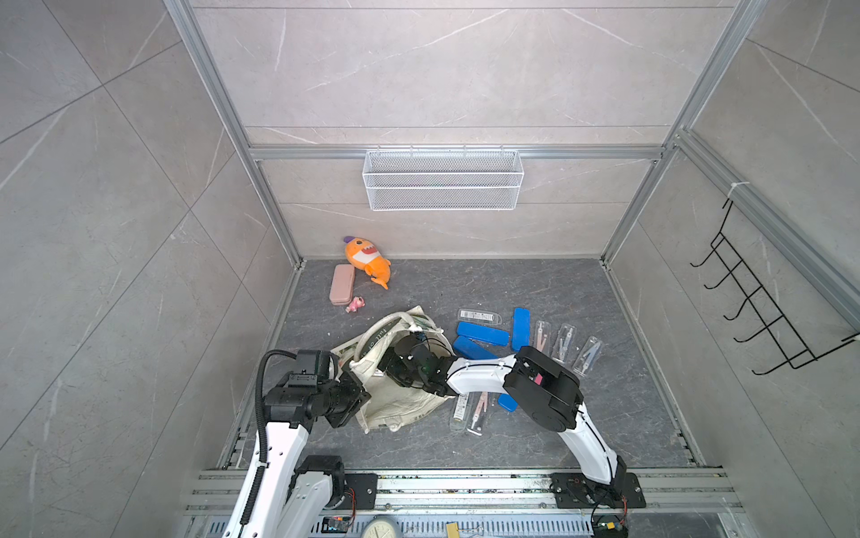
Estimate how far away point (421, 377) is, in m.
0.743
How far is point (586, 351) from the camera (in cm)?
97.9
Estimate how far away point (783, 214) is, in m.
0.640
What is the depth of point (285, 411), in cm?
50.5
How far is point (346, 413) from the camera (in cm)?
66.5
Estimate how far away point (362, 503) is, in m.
0.731
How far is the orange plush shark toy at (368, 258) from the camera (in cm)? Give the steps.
Real span ≈ 21.2 cm
Endpoints: (344, 241), (391, 275)
Span in the image = √((391 − 344)² + (275 − 241)²) = 58 px
Focal length ≈ 330 px
Depth = focal length × real span ÷ span in the image = 330 × 21.2 ÷ 58 = 120.6 cm
